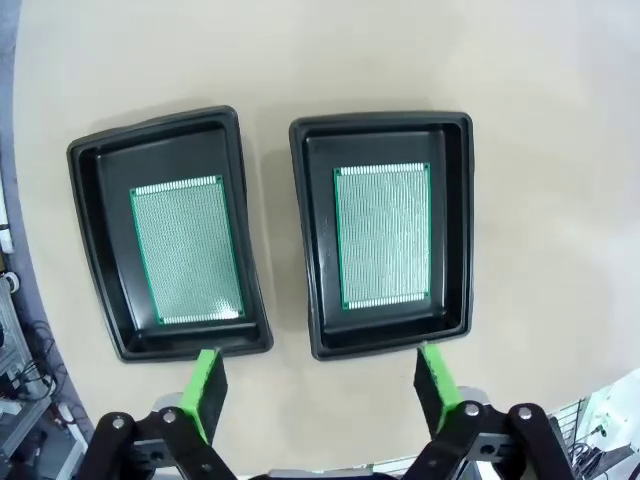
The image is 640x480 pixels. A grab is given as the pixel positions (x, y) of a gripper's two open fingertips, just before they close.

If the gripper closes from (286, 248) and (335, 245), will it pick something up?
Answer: Yes

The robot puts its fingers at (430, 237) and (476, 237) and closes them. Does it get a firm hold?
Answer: Yes

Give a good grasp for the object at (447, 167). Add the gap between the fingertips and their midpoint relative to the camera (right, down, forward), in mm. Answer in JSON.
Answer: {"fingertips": [[431, 236], [475, 225]], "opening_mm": 43, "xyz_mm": [113, -12, 290]}

